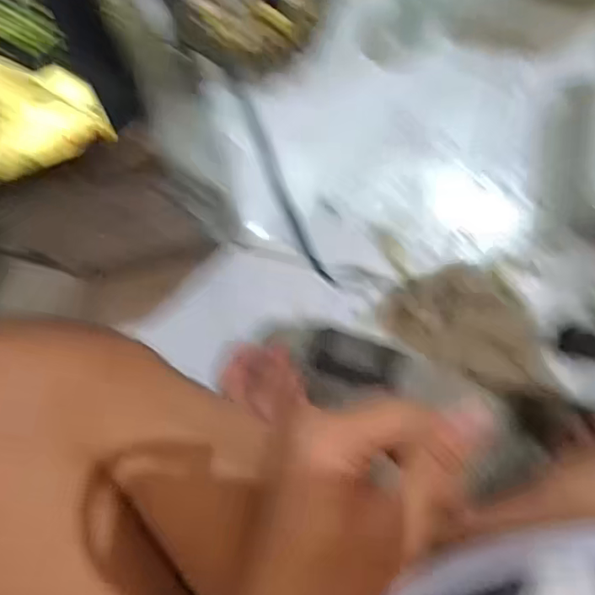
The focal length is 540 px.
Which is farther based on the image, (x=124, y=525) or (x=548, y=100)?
(x=548, y=100)

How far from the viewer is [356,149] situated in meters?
0.473

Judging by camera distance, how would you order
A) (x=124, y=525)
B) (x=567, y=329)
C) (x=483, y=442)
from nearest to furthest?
(x=483, y=442) → (x=124, y=525) → (x=567, y=329)

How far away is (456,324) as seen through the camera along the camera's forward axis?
1.465 ft

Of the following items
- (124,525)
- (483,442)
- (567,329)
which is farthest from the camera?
(567,329)

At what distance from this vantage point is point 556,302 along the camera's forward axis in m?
0.441

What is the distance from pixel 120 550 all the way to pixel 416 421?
0.481ft

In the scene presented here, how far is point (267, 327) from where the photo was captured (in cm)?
45.9

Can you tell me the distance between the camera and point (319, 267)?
467 millimetres

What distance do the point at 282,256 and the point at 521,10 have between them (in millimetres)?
292

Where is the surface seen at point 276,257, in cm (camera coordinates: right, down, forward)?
(-1.9, -3.5, 47.4)

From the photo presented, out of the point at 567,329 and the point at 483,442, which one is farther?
the point at 567,329

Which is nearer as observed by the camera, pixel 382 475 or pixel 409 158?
pixel 382 475

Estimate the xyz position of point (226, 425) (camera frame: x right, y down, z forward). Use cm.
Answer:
(-3.8, 6.8, 29.0)

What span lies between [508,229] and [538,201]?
1.27 inches

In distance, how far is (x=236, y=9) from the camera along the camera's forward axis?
47.8 centimetres

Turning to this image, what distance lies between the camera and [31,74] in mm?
229

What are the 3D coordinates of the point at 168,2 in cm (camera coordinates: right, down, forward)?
(-11.4, -26.2, 48.2)

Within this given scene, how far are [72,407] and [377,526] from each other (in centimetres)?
15.5

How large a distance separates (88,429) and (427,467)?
0.520 feet

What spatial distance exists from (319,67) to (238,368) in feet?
0.885

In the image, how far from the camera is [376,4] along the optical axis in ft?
1.536

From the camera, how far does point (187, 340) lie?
460 mm
